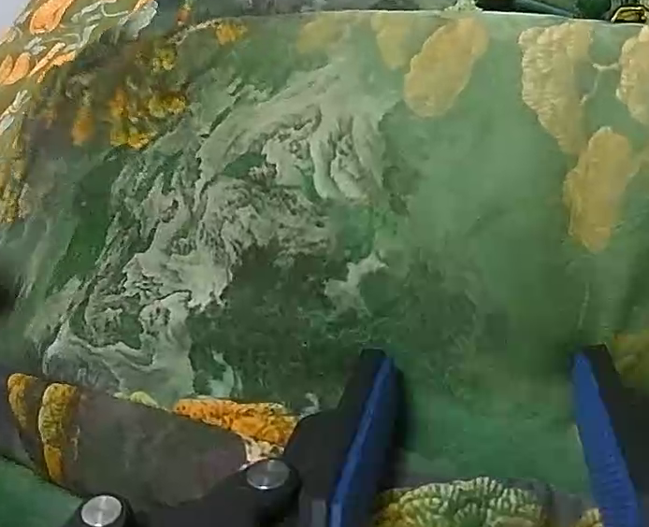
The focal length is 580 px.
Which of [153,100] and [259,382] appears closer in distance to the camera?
[259,382]

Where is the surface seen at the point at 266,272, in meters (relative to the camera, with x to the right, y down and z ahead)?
(-0.013, 0.002, 0.132)

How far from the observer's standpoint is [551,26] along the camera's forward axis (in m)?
0.108

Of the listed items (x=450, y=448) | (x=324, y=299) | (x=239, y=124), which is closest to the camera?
(x=450, y=448)

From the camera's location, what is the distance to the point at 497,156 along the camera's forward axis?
10.9 cm

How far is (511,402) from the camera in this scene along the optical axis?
99mm

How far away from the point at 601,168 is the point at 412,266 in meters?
0.042

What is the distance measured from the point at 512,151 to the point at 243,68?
88mm

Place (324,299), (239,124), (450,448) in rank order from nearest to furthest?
(450,448), (324,299), (239,124)

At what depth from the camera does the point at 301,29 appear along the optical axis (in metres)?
0.152

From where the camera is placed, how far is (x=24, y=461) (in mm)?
142

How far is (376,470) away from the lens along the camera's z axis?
0.295ft

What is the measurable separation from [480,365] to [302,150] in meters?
0.066

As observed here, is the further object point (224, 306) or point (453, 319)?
point (224, 306)

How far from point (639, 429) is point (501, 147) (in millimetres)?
61

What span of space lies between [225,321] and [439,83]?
7.2 cm

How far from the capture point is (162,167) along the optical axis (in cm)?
16.4

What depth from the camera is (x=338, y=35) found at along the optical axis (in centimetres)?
14.3

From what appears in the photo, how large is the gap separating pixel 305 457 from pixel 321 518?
0.043 ft

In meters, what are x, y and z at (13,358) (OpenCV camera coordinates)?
(-0.099, 0.030, 0.160)

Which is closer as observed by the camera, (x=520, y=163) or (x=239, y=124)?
(x=520, y=163)

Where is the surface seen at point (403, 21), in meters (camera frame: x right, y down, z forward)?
(0.017, -0.059, 0.131)

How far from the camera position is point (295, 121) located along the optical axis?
14.1 cm
